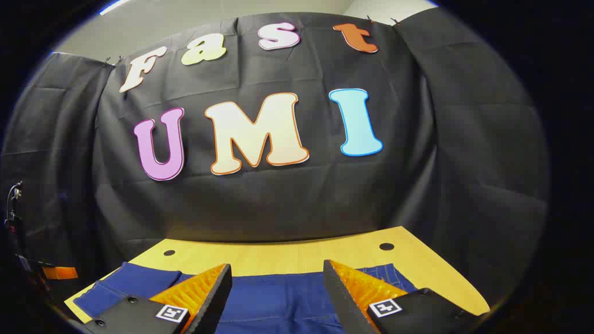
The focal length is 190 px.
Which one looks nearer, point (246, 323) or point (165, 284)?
point (246, 323)

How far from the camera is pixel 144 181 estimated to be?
0.586 m

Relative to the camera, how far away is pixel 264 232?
25.89 inches

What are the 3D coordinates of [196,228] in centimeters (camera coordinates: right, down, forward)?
(-40.2, 27.5, 62.6)

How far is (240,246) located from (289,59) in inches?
34.72

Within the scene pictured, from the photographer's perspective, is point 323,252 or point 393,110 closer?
point 323,252

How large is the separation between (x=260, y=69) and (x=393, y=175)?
0.719 meters

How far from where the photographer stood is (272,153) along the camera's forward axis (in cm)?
64.8

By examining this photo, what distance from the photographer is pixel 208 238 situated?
635 mm

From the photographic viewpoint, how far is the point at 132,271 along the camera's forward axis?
0.332 m

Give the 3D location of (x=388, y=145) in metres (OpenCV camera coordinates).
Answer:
(0.368, -0.106, 0.675)

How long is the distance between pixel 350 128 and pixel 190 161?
62.1 cm

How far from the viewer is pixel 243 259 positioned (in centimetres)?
52.5

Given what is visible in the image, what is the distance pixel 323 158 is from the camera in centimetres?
66.5

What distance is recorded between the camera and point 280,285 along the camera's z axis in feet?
1.259

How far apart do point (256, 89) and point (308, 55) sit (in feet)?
0.974

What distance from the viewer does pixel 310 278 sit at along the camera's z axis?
16.21 inches

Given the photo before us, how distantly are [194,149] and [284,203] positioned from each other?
0.407m

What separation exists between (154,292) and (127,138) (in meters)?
0.742

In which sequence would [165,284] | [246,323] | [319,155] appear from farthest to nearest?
[319,155], [165,284], [246,323]

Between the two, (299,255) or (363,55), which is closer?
(299,255)

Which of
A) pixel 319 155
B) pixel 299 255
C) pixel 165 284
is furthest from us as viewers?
pixel 319 155

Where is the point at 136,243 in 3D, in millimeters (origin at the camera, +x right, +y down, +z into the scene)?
(-774, 407, 565)
